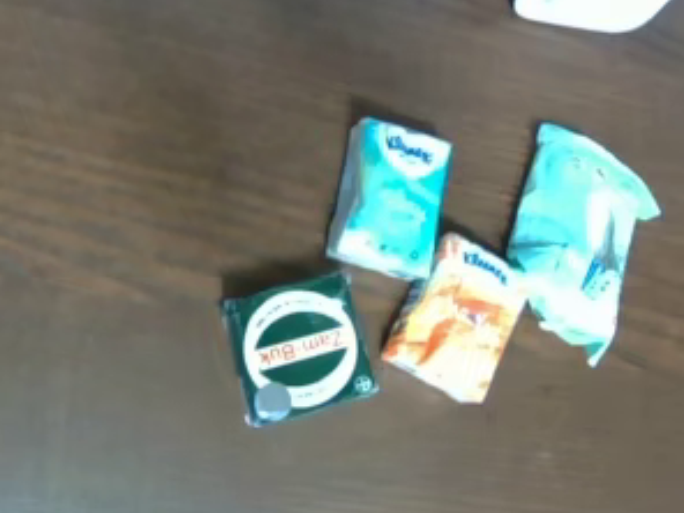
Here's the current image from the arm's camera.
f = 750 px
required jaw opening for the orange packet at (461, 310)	5.5 cm.
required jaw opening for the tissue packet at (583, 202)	6.0 cm.
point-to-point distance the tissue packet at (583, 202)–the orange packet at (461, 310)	9.3 cm.
